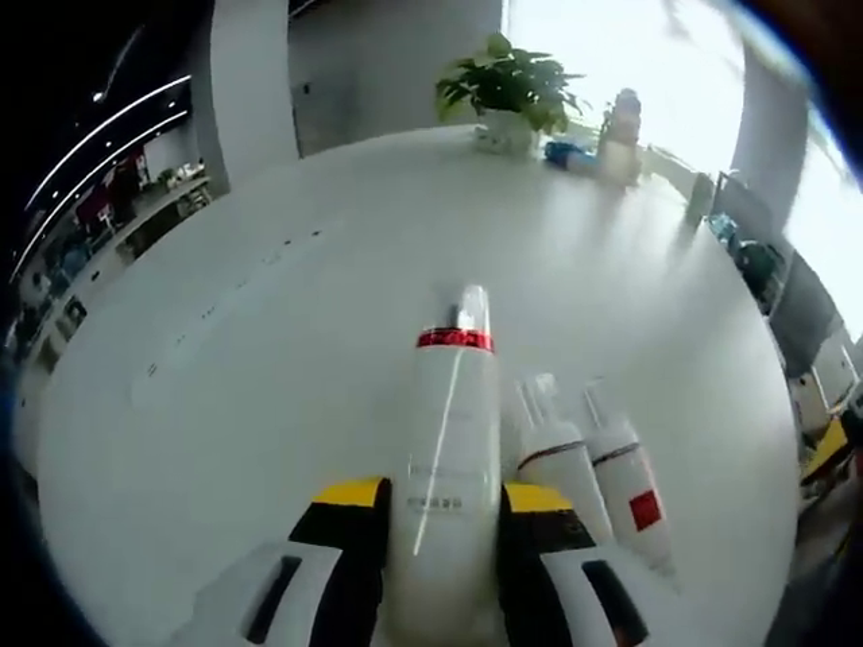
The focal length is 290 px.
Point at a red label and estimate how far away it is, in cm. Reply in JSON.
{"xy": [438, 336], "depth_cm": 12.5}
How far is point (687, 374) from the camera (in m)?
0.164
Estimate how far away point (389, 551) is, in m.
0.077
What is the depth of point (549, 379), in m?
0.137
